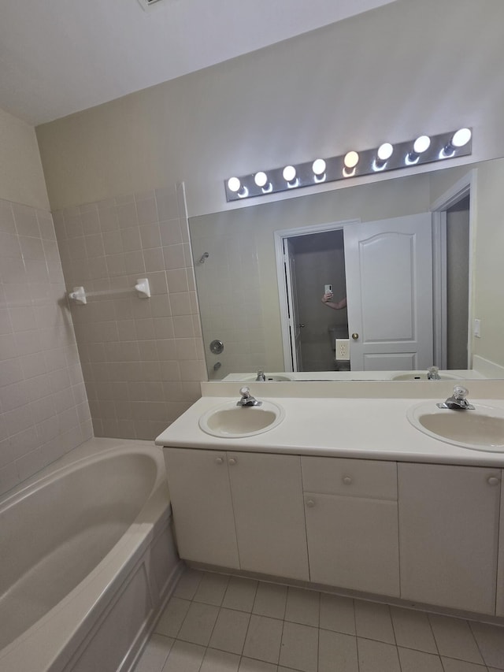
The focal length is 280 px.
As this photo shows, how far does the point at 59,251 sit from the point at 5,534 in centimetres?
150

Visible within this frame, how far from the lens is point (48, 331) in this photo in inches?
64.7

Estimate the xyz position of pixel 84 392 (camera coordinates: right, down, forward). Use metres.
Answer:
(-1.12, 0.38, 1.86)

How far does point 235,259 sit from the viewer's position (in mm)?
1498

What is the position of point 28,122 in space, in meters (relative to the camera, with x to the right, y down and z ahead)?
(-1.28, -1.22, 1.59)

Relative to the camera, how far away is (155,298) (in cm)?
161

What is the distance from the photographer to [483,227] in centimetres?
117

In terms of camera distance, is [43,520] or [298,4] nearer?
[298,4]

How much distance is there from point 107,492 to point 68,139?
6.81 ft

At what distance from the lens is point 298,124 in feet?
4.24

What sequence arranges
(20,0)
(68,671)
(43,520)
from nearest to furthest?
(68,671), (20,0), (43,520)

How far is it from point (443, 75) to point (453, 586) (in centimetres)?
193

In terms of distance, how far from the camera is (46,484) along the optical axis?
4.77 ft

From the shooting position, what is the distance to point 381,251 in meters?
1.29

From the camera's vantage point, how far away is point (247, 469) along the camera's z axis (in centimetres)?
111

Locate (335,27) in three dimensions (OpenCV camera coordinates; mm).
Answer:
(355, -1308, 1178)

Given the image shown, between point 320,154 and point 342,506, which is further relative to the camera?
point 320,154

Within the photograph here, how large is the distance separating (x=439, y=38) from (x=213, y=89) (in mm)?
964

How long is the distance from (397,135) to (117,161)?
143 centimetres

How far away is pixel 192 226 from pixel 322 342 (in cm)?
93

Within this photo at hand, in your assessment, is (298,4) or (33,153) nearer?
(298,4)

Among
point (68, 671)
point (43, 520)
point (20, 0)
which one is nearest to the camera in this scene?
point (68, 671)

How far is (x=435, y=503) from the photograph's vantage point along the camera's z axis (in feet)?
3.08
